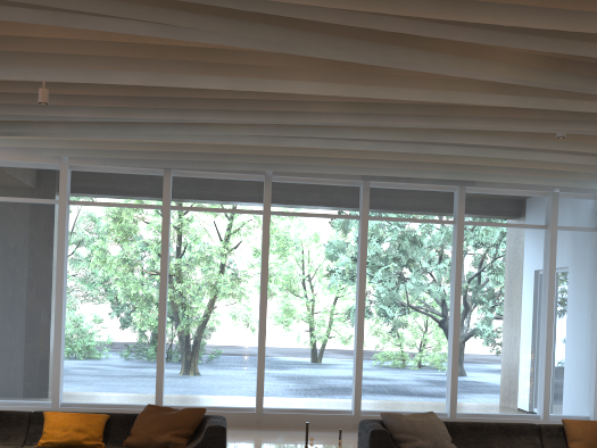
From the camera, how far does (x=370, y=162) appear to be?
1348cm

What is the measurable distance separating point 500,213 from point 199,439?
6863 mm

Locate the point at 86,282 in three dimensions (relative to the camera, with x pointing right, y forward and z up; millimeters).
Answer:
(-2907, 14110, -819)

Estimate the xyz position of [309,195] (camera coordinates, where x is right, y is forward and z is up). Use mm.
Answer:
(167, 14415, 403)

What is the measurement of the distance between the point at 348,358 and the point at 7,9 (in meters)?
8.50

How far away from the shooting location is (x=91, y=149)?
1385 centimetres

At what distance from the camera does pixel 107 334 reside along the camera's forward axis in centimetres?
1407

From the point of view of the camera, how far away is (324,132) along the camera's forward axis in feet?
35.4

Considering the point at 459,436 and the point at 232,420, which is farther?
the point at 232,420

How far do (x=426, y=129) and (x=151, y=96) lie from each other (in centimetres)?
285

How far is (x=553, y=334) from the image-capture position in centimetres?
1450

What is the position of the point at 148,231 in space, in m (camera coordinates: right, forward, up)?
(-2.07, 14.22, -0.11)

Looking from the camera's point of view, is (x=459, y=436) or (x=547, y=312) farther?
(x=547, y=312)

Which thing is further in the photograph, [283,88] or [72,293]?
[72,293]

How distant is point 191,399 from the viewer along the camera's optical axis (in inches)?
554

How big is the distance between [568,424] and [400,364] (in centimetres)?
448

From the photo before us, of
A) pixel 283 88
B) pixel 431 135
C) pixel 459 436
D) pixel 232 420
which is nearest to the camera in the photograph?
pixel 283 88

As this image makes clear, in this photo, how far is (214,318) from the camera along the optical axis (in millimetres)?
14186

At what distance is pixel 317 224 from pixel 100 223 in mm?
3004

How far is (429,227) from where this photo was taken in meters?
14.5

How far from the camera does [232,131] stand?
10.9m

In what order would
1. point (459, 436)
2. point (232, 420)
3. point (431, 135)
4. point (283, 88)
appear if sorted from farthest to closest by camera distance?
point (232, 420) > point (431, 135) > point (459, 436) > point (283, 88)

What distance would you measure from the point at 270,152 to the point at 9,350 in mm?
4496
